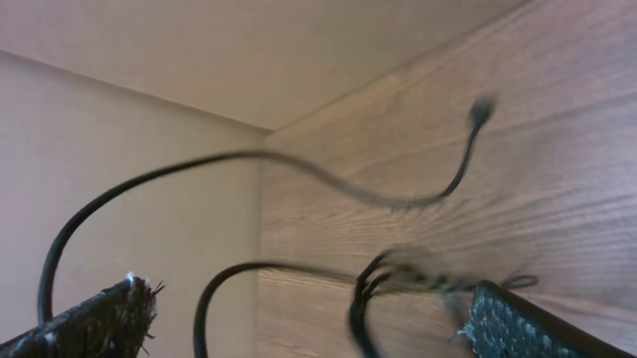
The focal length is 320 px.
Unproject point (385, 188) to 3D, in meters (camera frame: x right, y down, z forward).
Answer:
(0.126, 0.020, 0.581)

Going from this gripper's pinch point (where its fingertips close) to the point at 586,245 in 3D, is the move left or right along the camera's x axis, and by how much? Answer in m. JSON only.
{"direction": "right", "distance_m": 0.294}

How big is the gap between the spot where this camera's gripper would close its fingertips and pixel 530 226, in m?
0.397

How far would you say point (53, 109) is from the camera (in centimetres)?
68.6

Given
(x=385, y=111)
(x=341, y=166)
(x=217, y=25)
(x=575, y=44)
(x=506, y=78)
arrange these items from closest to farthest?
1. (x=575, y=44)
2. (x=506, y=78)
3. (x=217, y=25)
4. (x=385, y=111)
5. (x=341, y=166)

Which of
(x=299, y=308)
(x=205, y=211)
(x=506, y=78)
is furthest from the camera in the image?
(x=205, y=211)

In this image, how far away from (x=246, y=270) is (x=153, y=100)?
0.510m

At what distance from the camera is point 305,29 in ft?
1.646

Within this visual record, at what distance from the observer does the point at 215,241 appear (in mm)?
854

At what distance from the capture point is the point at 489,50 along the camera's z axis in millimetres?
464

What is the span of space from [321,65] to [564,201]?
0.428 metres

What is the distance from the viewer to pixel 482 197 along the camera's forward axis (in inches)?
17.44

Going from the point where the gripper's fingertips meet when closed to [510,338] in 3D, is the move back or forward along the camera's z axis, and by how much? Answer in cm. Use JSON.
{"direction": "back", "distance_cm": 1.7}

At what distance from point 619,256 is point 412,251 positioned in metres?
0.248

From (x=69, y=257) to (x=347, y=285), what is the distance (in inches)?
22.52

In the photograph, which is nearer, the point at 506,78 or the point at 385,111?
the point at 506,78

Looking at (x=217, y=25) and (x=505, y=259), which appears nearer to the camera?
(x=505, y=259)

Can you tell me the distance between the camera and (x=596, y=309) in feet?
1.092

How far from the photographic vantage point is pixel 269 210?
35.54 inches

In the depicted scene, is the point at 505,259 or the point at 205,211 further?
the point at 205,211

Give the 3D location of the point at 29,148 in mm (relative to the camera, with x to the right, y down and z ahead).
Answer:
(-582, -58, 651)

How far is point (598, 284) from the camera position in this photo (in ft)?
1.096

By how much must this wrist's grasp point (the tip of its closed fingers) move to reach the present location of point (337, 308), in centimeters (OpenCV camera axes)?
(4.4, 22.3, 53.7)

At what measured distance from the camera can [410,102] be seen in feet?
1.850

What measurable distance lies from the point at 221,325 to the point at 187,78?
0.605 m

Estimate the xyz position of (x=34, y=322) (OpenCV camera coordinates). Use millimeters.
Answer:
(-534, 276, 608)
